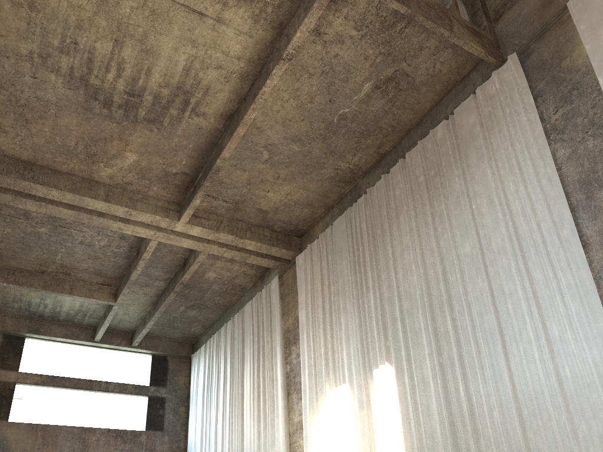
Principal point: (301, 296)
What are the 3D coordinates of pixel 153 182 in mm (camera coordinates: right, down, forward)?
(-3589, -2770, 12592)

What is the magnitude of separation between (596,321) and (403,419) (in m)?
3.92

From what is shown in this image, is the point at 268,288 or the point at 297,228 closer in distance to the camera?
the point at 297,228

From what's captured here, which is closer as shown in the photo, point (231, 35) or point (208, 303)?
point (231, 35)

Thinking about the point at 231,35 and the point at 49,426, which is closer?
the point at 231,35

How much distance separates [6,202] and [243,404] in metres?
8.53

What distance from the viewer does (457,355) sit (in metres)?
8.70

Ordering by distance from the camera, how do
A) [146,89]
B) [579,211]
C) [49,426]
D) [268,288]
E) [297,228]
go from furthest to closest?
[49,426], [268,288], [297,228], [146,89], [579,211]

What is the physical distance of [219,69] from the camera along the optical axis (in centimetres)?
976

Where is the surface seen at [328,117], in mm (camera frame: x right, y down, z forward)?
(580, -3783, 10960)

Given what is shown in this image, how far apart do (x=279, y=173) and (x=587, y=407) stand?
845 centimetres

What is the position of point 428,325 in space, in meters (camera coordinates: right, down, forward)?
(2.34, 0.54, 9.52)

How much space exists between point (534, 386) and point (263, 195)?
8.24 metres

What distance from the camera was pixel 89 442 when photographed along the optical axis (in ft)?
61.6

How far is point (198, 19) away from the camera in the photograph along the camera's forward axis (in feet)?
29.0

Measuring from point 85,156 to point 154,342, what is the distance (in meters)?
10.9

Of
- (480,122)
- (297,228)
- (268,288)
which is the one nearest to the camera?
(480,122)

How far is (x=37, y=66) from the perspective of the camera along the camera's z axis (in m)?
9.54

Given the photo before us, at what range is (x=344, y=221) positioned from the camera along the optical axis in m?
12.8

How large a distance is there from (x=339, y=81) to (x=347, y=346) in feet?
18.2

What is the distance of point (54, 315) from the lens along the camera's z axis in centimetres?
1907

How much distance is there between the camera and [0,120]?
34.9 ft

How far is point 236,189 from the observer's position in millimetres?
12988
